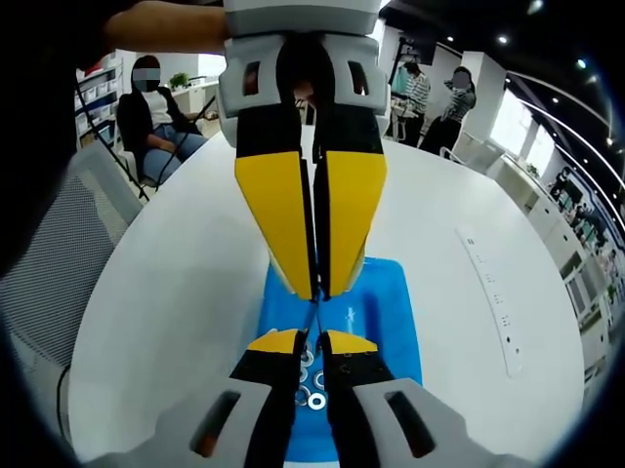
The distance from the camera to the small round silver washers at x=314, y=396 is 13.5 centimeters.
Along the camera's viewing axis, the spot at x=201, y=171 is 35.4 centimeters out.
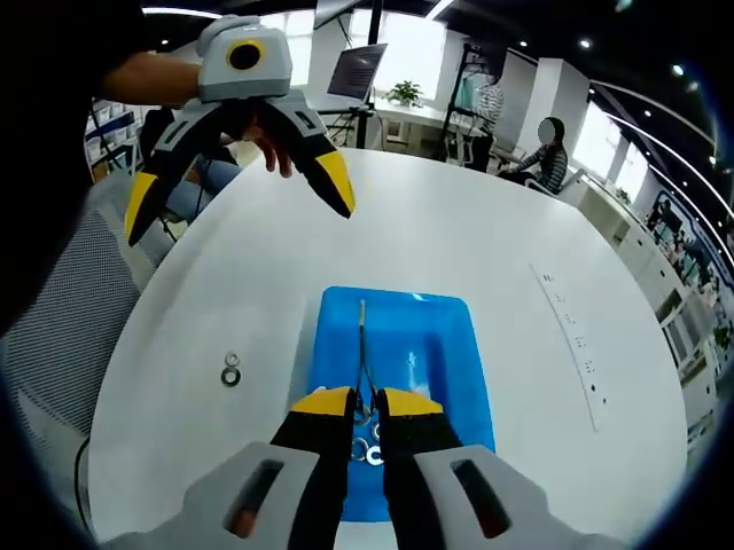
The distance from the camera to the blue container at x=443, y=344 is 21.7 centimeters.
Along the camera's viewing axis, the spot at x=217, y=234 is 30.5 centimeters out.
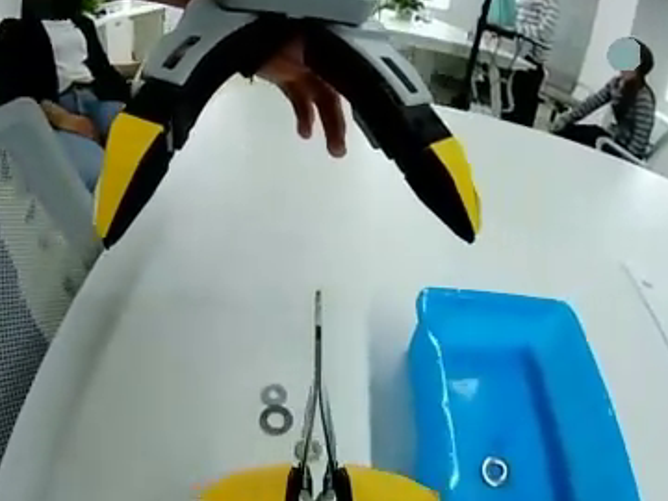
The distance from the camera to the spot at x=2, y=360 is 20.3 centimeters.
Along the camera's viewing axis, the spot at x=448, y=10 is 342.4 centimeters out.
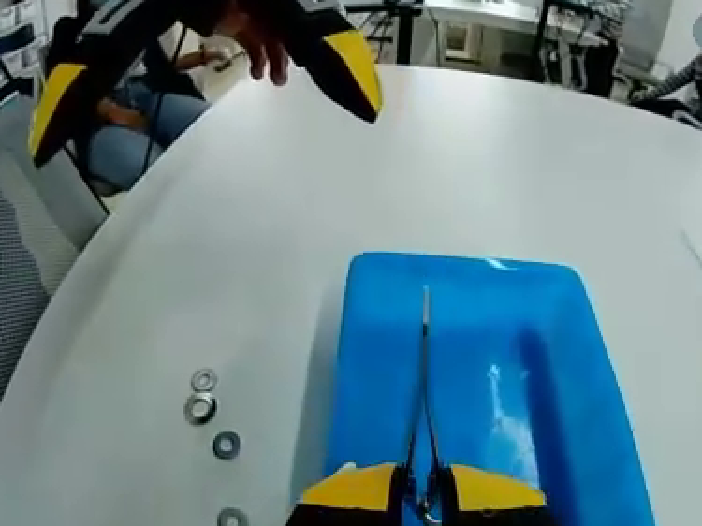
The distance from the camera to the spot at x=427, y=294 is 20.7 centimeters.
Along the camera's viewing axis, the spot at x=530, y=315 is 20.8 centimeters out.
